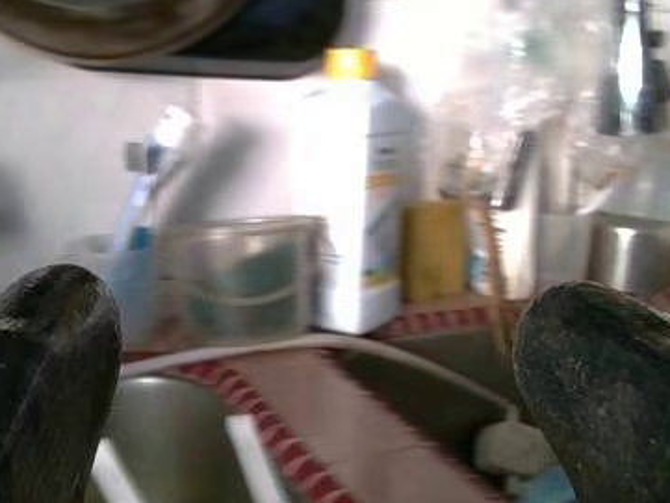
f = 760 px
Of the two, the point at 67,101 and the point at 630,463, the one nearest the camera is the point at 630,463.
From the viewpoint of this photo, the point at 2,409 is 2.5 inches away.
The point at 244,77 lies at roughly 24.3 inches from the camera.
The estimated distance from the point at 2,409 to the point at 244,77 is 22.8 inches.
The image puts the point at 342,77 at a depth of 23.2 inches.
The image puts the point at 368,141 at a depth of 22.5 inches.
